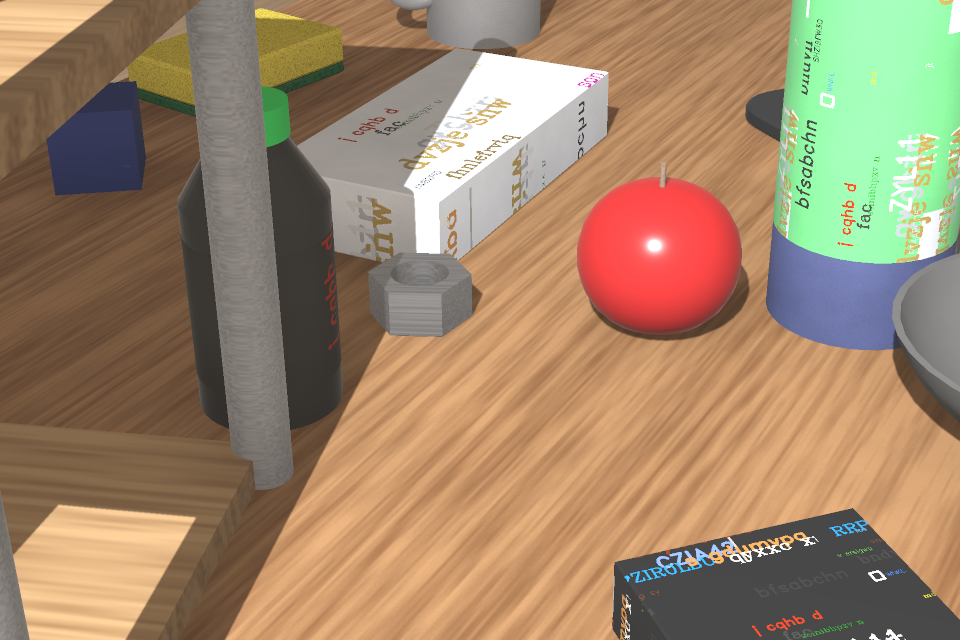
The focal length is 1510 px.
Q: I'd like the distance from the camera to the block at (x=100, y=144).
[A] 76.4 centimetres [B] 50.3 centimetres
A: [A] 76.4 centimetres
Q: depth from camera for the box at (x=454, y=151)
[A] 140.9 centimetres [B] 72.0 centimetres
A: [B] 72.0 centimetres
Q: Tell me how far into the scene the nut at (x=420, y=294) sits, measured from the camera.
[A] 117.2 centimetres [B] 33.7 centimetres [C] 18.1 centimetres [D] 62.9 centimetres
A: [D] 62.9 centimetres
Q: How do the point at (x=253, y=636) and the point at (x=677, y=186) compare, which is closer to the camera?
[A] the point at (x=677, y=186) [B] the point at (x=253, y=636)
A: [B] the point at (x=253, y=636)
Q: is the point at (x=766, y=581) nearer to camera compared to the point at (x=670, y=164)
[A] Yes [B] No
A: [A] Yes
